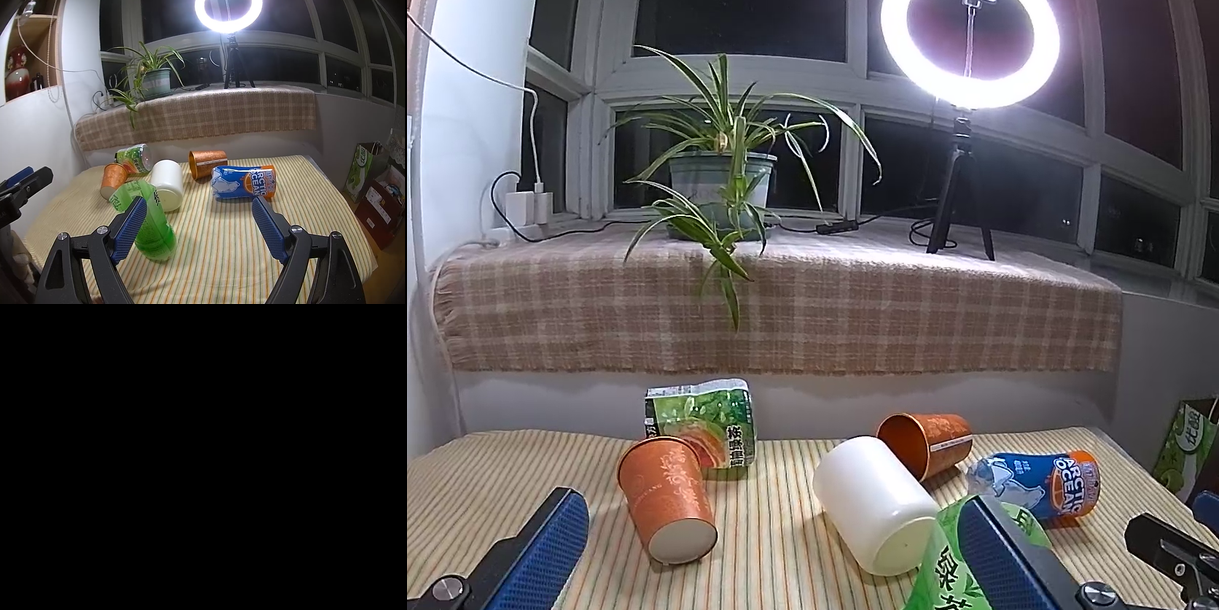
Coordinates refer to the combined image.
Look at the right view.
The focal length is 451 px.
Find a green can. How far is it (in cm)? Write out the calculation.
Pixel: (703, 420)
Edge pixels: (650, 436), (753, 422)
Span in the image = √((753 - 650)² + (436 - 422)²) = 104 px
Actual span ≈ 9.2 cm
Depth = focal length × actual span / span in the image = 451 × 9.2 / 104 = 39.9 cm
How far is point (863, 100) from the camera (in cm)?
104.4
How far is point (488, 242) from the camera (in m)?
0.548
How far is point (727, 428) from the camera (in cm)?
38.8
